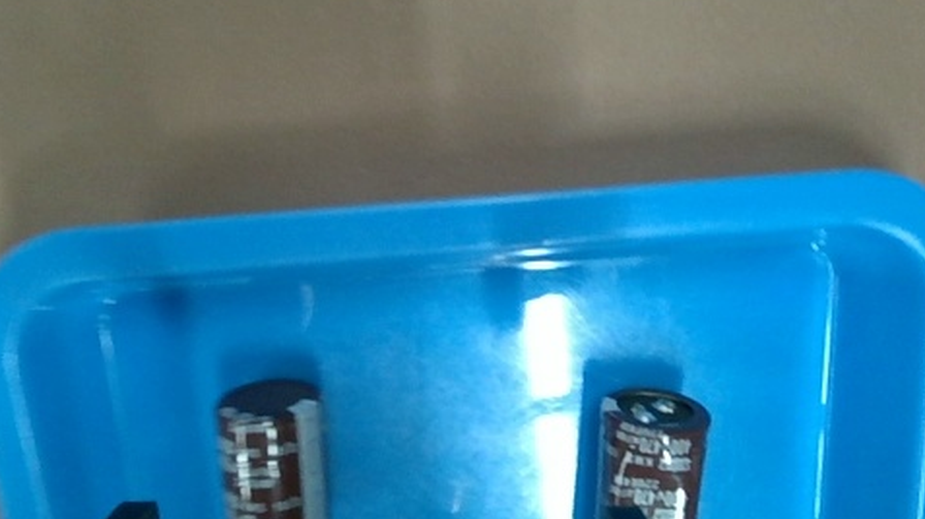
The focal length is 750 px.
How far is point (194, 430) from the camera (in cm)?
23.0
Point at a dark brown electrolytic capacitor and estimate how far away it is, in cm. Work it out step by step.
Position in the image: (652, 427)
Edges: (604, 476), (698, 488)
Apparent span = sqrt((698 - 604)^2 + (488 - 476)^2) = 95 px
Physical span ≈ 2.5 cm
Depth = focal length * physical span / apparent span = 750 * 2.5 / 95 = 19.7 cm
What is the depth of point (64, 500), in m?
0.210
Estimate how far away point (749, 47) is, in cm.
20.5
